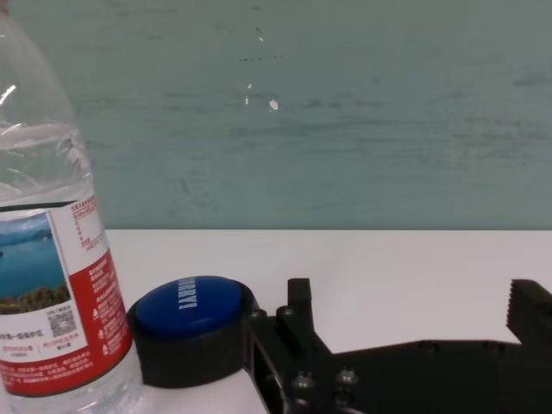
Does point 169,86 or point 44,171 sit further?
point 169,86

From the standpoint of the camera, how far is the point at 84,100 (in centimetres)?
53.9

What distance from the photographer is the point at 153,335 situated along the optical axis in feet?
0.96

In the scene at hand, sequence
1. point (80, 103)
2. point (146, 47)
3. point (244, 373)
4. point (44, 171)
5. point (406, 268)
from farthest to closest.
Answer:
point (80, 103) → point (146, 47) → point (406, 268) → point (244, 373) → point (44, 171)

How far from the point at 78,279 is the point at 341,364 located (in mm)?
160

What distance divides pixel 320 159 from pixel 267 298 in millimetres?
161

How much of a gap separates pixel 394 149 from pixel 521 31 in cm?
13.4

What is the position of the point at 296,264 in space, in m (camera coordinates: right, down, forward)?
(0.011, 0.042, 0.440)

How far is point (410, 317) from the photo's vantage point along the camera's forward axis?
34.3 centimetres

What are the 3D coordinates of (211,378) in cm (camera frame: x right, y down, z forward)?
(-4.1, 9.2, 29.5)

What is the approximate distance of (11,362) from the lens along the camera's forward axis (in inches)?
9.19

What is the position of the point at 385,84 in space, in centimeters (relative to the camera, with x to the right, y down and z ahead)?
(8.8, -11.2, 45.3)

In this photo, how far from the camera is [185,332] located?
0.29 metres

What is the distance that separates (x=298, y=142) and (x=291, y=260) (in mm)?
116

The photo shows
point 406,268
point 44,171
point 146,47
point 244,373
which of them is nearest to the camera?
point 44,171

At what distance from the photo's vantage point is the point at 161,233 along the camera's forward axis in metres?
0.56

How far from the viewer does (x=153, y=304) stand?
12.45 inches

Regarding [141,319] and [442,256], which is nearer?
[141,319]

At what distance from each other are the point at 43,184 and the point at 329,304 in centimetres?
21.5

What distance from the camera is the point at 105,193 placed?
572mm

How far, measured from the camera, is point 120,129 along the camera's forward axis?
54.0cm

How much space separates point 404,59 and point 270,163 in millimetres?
154

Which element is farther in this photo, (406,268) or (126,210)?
(126,210)
